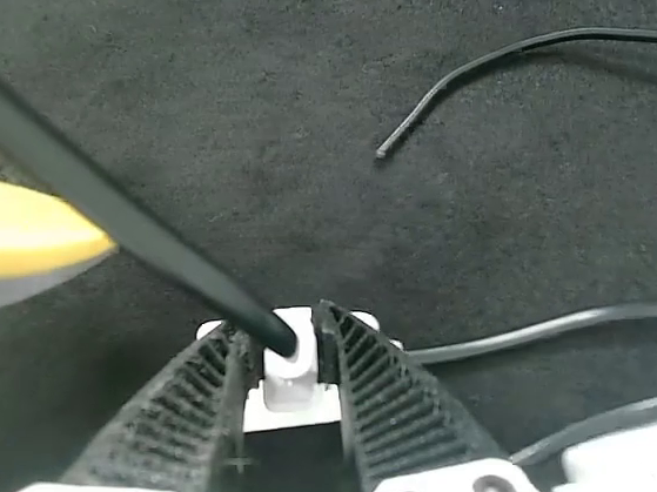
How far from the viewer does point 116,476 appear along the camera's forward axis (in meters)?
0.080

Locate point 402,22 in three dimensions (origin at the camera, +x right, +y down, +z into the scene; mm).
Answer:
(27, -81, 196)

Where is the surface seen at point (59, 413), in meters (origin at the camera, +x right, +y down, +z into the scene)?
(-0.076, 0.048, 0.151)

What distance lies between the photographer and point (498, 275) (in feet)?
0.567

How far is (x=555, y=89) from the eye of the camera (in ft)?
0.634

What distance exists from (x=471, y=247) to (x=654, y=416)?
0.238 feet

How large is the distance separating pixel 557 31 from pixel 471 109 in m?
0.049

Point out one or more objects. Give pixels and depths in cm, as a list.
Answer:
- white block [293,409]: 12.1 cm
- small white plug [288,358]: 11.6 cm

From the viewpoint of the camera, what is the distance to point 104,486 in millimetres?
77

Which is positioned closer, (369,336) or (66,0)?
(369,336)

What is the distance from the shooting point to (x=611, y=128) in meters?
0.191

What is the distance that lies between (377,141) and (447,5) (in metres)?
0.063

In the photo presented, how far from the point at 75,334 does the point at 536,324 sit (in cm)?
14.1

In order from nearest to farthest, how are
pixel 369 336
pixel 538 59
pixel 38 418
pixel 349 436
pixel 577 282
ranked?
pixel 349 436, pixel 369 336, pixel 38 418, pixel 577 282, pixel 538 59

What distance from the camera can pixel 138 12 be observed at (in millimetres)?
189

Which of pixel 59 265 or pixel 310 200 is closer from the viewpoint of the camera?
pixel 59 265

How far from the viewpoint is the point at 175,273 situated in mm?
85

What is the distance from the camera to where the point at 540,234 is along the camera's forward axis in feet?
0.583
